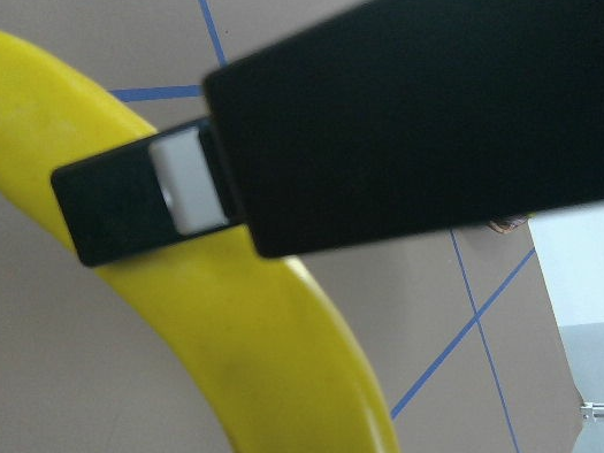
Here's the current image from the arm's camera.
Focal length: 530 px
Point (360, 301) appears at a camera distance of 24.3 in.
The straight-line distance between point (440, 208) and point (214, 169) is 1.7 in.
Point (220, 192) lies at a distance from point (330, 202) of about 1.1 in.
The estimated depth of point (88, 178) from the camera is 4.1 in.
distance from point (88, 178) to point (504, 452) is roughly 35.3 in
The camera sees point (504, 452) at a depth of 33.1 in.
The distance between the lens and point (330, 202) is 3.0 in.
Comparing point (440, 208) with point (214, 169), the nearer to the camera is point (440, 208).
